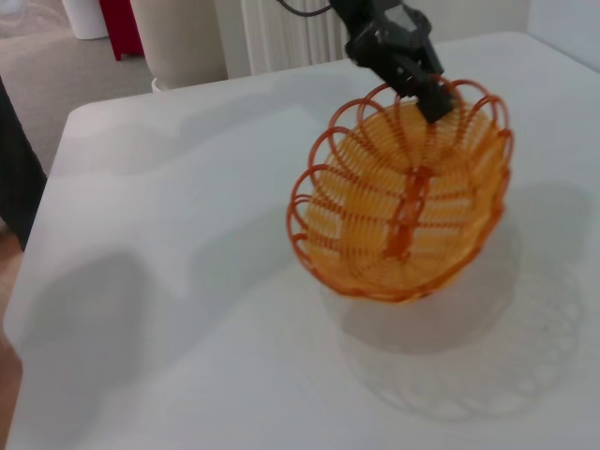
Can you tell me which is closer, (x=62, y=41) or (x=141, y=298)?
(x=141, y=298)

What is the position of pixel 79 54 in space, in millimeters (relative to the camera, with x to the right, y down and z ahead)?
(-1218, -922, 3079)

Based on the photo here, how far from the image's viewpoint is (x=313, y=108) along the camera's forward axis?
637mm

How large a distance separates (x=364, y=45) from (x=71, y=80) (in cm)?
270.2

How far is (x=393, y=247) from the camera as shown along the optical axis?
15.68 inches

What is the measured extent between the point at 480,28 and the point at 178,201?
0.618 m

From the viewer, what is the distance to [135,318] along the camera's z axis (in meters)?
0.385

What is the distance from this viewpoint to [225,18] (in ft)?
5.116

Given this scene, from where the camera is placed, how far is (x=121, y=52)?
288.4 cm

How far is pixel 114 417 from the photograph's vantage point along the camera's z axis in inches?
12.61

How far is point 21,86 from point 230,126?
2.553m

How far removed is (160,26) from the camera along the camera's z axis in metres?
1.633

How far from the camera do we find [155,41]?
65.92 inches

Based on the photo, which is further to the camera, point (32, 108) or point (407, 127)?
point (32, 108)

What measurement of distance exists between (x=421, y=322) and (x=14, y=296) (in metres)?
0.292

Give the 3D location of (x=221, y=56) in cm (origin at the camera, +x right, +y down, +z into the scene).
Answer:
(-25.4, -51.1, 171.7)

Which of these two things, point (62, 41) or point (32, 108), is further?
point (62, 41)
